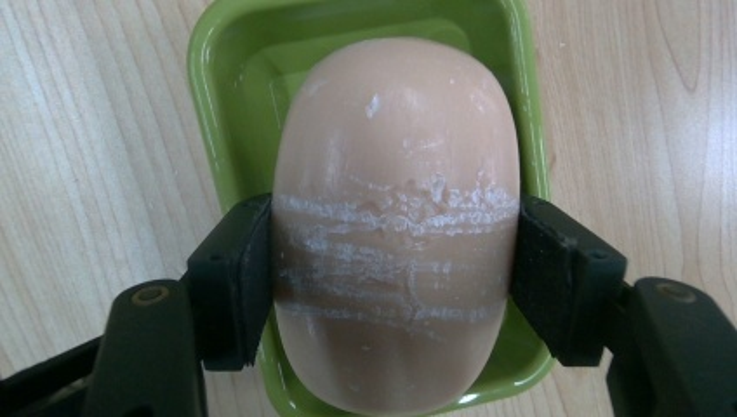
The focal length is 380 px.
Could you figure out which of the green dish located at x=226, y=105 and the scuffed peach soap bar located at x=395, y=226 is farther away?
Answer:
green dish
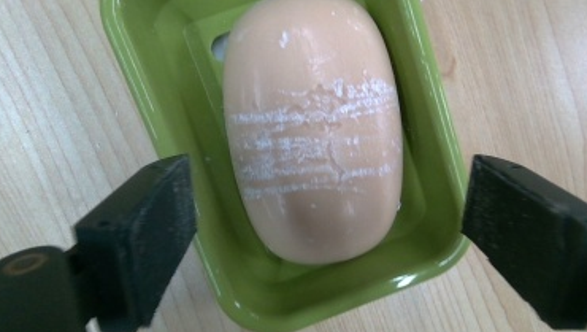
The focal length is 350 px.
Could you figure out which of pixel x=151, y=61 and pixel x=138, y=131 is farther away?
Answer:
pixel x=138, y=131
